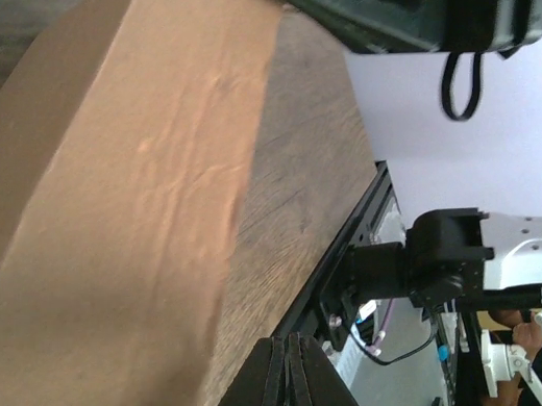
From the camera, the spot at x=444, y=348 is more distant than the spot at x=121, y=301 by 741 mm.
The distance from the spot at x=316, y=74 to the spot at x=121, y=301 is 477 mm.
Seen from the camera, the spot at x=153, y=144 lies at a depth of 109 mm.
Comparing how far the spot at x=364, y=33 and the spot at x=316, y=74 are from the camera, the farther is the spot at x=316, y=74.
The spot at x=191, y=374 is at a depth of 97 mm.
The spot at x=444, y=145 appears at a camera distance of 680 mm.
